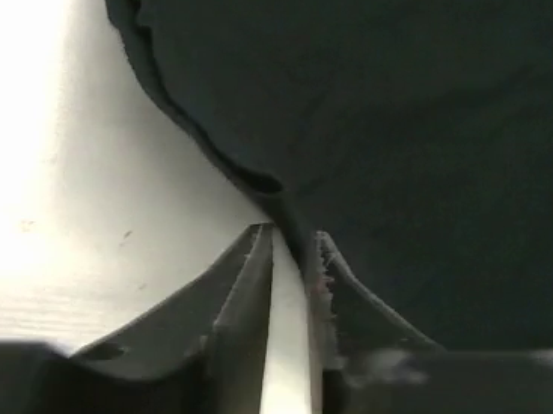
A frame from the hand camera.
| nearer to lens (the shirt at 401,62 / the surface at 112,131) | The surface at 112,131 |
| deeper of the surface at 265,36 and the surface at 56,139 | The surface at 265,36 |
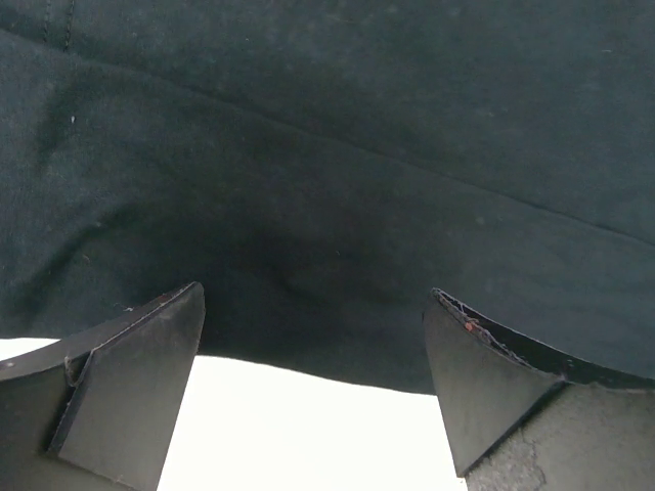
| nearer to lens (the black hem at 328,348 / the surface at 539,476) | The surface at 539,476 |
| deeper of the surface at 595,315 and the surface at 28,124 | The surface at 595,315 |
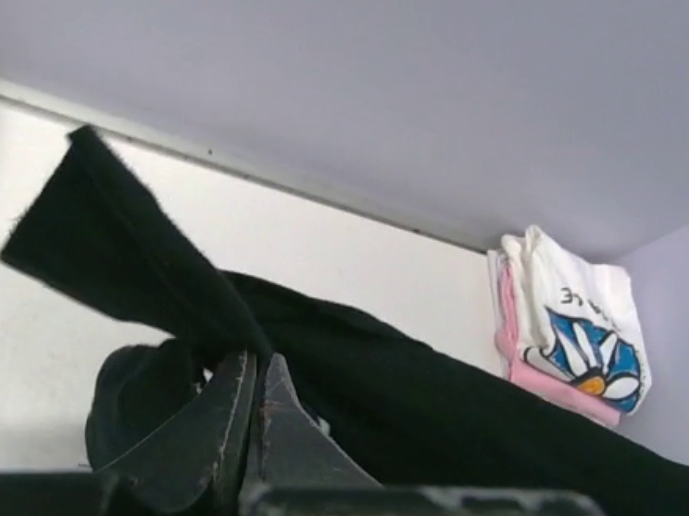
| nearer to lens (the surface at 3,183 / the surface at 504,304) | The surface at 3,183 |
| deeper of the surface at 623,128 and the surface at 556,243 | The surface at 556,243 |
